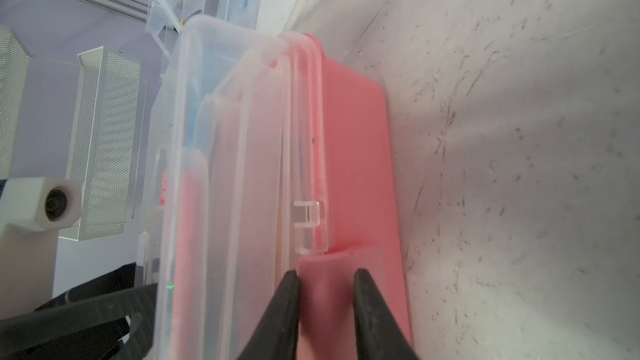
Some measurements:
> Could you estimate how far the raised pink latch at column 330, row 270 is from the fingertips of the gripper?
10 millimeters
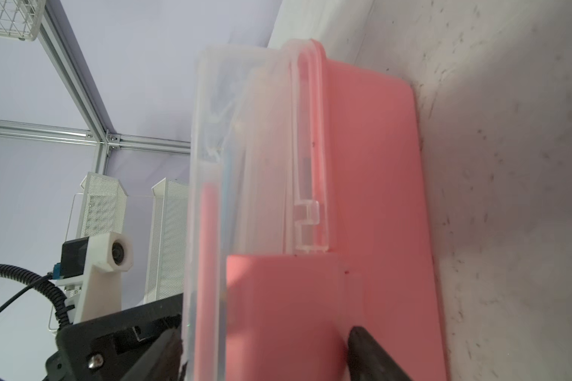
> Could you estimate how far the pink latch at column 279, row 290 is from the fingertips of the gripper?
26 millimeters
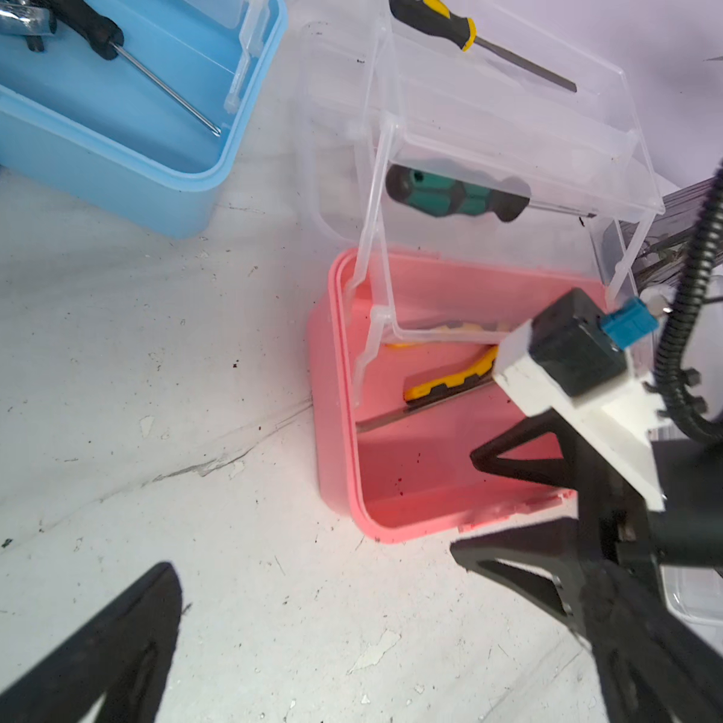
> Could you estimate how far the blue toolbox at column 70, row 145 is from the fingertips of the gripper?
234 millimeters
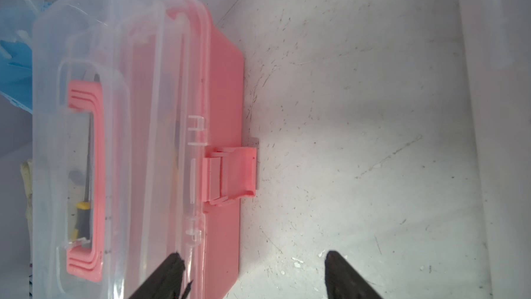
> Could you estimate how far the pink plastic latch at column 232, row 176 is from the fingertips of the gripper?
93 millimeters
